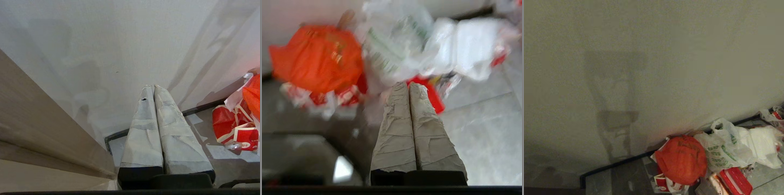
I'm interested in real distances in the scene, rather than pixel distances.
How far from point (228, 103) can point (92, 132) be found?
1.518 ft

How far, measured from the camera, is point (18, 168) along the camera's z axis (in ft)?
0.552

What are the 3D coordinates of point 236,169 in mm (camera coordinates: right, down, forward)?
(410, 277, 650)

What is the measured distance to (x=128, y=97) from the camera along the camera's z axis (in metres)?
0.471

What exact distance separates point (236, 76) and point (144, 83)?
349 mm

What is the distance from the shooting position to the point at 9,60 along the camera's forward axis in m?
0.165

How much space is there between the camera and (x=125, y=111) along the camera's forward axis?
21.44 inches

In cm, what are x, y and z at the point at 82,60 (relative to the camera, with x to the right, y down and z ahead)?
(-8.1, -6.2, 30.2)

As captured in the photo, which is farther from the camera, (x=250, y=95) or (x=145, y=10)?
(x=250, y=95)

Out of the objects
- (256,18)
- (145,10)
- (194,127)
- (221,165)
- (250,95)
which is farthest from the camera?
(194,127)

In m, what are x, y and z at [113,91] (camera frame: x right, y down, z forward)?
(-0.038, -0.015, 0.417)

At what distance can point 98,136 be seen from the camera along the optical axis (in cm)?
64.9

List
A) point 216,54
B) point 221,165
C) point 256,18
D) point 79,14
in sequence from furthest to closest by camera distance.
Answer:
point 221,165 → point 216,54 → point 256,18 → point 79,14

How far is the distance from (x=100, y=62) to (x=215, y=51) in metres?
0.264

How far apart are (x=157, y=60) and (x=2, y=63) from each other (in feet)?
0.885

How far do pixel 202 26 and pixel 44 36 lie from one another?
10.31 inches

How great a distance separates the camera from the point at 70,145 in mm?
264

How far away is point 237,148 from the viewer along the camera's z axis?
56.0 centimetres

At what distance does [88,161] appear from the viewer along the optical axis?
0.346m

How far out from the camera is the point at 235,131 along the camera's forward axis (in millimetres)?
533

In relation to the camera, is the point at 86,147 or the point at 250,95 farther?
the point at 250,95

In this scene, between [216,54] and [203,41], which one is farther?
[216,54]

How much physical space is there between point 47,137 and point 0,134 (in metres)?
0.062
